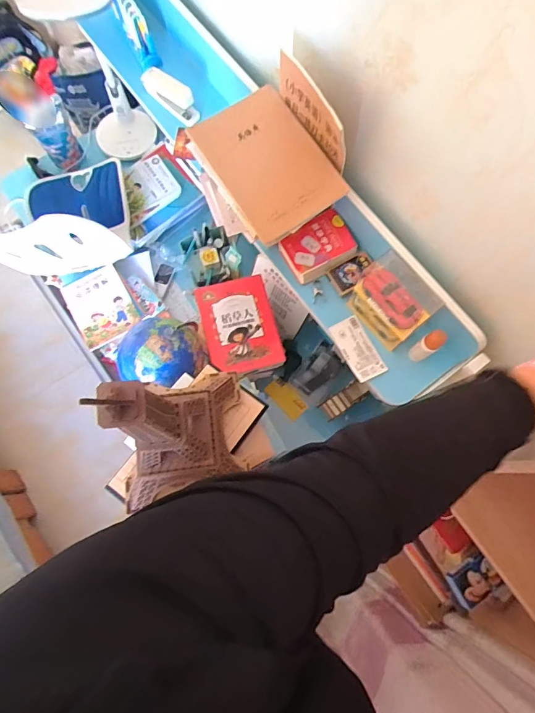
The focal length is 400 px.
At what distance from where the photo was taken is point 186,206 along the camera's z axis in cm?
121.8

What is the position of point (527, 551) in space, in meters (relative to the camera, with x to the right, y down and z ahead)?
(0.395, 0.297, 0.606)

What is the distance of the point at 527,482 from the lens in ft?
1.994

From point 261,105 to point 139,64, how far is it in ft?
1.299

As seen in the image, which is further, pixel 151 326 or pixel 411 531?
pixel 151 326

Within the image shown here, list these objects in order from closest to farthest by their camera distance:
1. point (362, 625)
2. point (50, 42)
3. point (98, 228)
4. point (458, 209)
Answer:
point (458, 209) → point (98, 228) → point (362, 625) → point (50, 42)

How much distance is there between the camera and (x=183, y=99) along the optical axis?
0.835 meters

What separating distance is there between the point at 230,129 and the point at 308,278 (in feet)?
0.957

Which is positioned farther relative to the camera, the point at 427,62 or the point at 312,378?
the point at 312,378

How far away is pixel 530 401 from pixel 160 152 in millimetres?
1162

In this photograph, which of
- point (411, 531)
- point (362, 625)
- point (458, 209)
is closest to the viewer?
point (411, 531)

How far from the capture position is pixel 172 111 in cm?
85.6

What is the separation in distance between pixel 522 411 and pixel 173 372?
2.143ft

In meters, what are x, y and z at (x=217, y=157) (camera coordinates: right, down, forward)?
(-0.082, -0.330, 0.659)

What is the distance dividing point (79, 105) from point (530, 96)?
1408mm

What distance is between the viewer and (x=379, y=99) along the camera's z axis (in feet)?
1.943

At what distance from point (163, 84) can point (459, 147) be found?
61.8 cm

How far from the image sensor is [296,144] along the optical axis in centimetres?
69.7

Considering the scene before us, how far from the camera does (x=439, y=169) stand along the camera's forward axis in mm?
591

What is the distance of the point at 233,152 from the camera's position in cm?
67.1

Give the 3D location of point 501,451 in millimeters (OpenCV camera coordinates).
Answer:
(220, 89, 373)

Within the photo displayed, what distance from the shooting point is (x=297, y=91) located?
25.53 inches

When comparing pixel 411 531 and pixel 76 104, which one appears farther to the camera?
pixel 76 104
